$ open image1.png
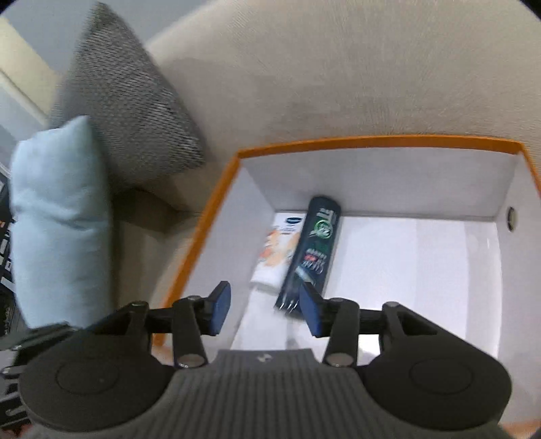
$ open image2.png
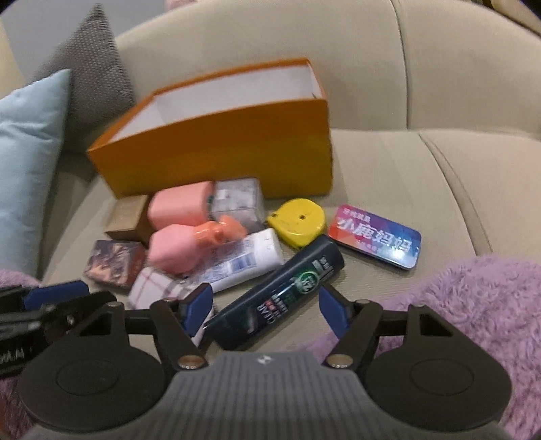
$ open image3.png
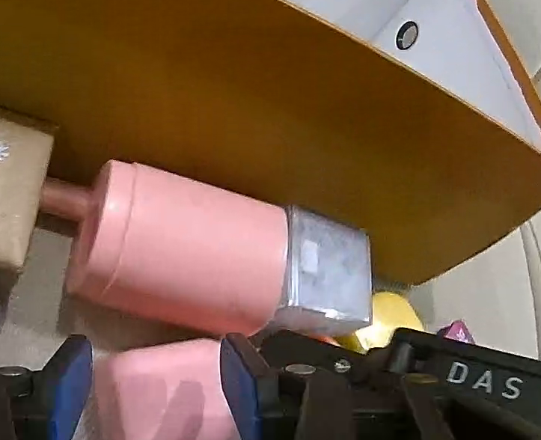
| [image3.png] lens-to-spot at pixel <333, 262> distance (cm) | 21.6 |
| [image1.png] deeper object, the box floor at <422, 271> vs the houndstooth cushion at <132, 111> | houndstooth cushion |
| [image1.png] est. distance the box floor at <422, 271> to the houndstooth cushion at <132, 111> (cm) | 38.6 |
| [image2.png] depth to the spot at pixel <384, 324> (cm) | 7.7 |
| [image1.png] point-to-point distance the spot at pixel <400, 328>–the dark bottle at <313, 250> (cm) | 18.1 |
